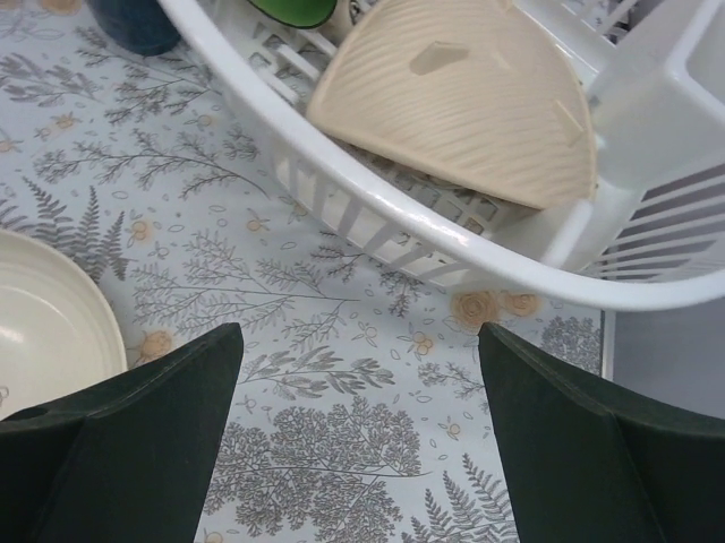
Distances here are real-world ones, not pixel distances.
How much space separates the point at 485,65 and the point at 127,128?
10.01 inches

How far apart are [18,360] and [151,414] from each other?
0.865 feet

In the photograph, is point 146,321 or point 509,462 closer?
point 509,462

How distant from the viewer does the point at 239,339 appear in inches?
5.80

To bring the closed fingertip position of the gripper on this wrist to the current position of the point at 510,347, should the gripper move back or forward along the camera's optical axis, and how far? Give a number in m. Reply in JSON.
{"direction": "back", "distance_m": 0.030}

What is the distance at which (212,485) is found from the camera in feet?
0.949

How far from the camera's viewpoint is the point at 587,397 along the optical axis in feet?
0.274

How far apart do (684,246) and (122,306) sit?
36.3cm

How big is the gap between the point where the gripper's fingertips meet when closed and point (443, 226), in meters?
0.058

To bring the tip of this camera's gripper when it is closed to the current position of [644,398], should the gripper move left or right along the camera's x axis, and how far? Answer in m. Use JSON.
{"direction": "right", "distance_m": 0.056}

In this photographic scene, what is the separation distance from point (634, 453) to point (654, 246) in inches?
10.72

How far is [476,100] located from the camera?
0.908 ft

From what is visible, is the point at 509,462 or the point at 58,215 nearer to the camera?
the point at 509,462

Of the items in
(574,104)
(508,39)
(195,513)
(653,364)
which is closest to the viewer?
(195,513)

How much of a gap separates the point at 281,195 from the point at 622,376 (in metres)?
0.324

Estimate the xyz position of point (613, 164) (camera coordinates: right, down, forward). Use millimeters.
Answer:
(206, -92, 364)

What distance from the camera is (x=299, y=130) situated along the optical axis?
0.567 ft

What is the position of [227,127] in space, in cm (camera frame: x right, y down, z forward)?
(-10.3, -11.3, 33.6)

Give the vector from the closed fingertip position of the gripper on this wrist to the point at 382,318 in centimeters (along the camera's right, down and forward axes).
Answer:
(1.6, 1.2, 18.2)

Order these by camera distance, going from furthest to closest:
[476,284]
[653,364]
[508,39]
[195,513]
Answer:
1. [653,364]
2. [508,39]
3. [476,284]
4. [195,513]

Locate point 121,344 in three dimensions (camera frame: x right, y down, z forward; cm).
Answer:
(-14.9, 4.2, 27.3)

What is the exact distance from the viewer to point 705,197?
0.312 meters

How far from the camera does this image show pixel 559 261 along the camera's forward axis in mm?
250

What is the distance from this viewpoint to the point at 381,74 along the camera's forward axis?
0.274 meters

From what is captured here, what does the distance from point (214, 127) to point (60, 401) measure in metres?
0.290

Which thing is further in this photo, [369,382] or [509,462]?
[369,382]

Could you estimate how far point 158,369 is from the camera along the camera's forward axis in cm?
9.9
